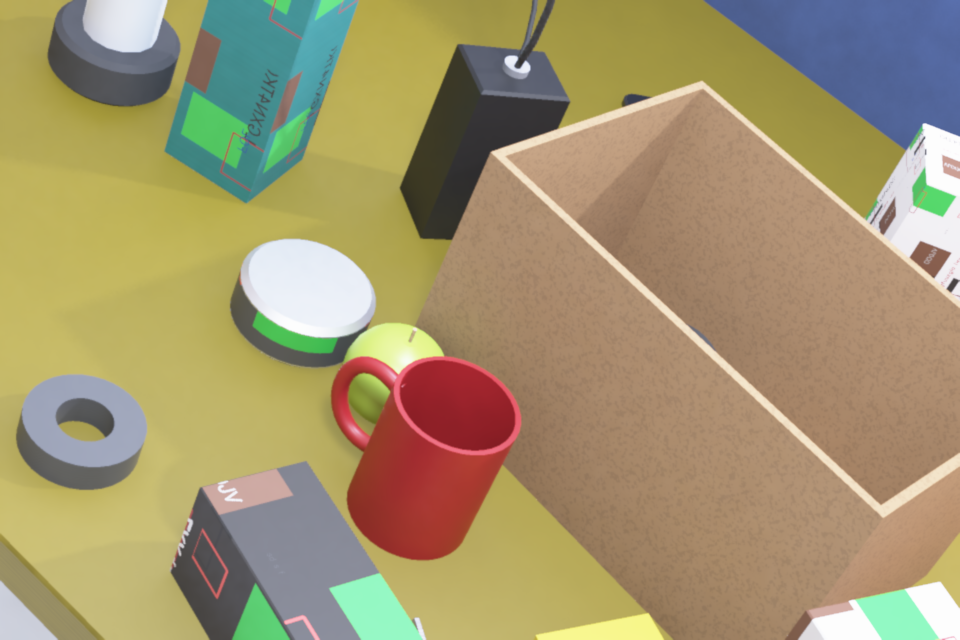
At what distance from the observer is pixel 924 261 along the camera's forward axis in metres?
1.191

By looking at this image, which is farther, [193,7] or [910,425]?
[193,7]

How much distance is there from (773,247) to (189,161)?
384 mm

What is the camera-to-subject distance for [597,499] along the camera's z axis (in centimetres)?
107.8

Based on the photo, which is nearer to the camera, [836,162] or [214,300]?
[214,300]

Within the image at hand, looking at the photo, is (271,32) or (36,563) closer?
(36,563)

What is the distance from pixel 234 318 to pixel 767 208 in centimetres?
34.1

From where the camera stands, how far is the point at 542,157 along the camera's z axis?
1.092m

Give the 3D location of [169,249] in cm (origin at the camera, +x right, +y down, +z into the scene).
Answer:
(-19.4, -4.4, 116.4)

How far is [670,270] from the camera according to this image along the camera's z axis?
1247 millimetres

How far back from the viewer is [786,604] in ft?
3.287

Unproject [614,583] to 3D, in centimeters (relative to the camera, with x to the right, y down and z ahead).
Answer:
(7.8, 15.3, 108.5)

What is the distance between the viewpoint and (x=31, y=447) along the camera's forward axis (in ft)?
3.260

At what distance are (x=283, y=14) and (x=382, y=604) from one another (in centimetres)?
39.4

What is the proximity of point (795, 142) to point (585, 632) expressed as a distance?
24.77 inches

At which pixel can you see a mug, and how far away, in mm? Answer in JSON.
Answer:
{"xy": [417, 472], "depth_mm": 1002}

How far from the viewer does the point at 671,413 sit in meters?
1.019

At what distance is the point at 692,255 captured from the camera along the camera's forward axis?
1.230 metres
